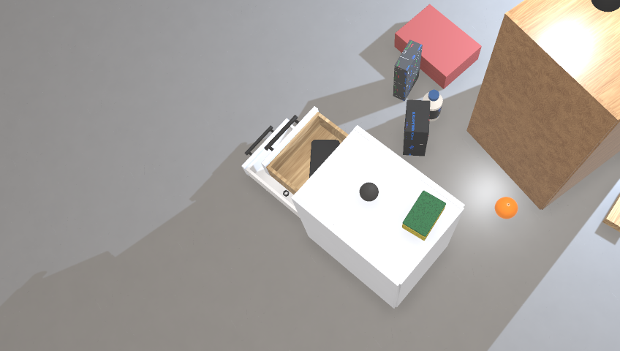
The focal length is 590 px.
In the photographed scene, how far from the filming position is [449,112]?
69.87 inches

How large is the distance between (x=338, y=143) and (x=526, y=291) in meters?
0.642

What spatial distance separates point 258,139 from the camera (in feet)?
5.750

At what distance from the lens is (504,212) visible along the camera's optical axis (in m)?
1.602

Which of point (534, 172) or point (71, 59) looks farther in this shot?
point (71, 59)

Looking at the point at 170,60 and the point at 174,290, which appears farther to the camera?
the point at 170,60

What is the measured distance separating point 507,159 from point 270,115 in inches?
27.90

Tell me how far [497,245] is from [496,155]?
25.3 centimetres

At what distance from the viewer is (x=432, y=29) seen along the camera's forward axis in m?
1.792

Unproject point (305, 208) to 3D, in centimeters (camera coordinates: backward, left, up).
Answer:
(-134.5, 1.1, -7.4)

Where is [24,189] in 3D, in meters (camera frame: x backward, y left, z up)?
(-1.843, 0.887, -0.042)

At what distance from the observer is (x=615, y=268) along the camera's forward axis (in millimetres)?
1567

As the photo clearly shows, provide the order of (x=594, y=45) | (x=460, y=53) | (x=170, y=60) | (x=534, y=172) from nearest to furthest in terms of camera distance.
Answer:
(x=594, y=45) → (x=534, y=172) → (x=460, y=53) → (x=170, y=60)

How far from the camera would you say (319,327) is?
1.600m

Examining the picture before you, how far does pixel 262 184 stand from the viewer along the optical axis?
1.702m

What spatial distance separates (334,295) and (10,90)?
1.279 metres

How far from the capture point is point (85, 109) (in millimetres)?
1919
